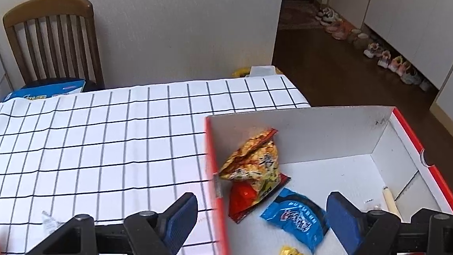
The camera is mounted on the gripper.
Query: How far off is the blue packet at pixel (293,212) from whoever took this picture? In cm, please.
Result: Its depth is about 31.7 centimetres.
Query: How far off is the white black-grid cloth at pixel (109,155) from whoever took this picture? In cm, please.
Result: Its depth is about 37.7 centimetres.
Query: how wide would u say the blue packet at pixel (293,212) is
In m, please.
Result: 0.045 metres wide.
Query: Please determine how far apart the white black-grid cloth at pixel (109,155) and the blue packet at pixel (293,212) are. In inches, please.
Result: Looks like 10.4 inches.
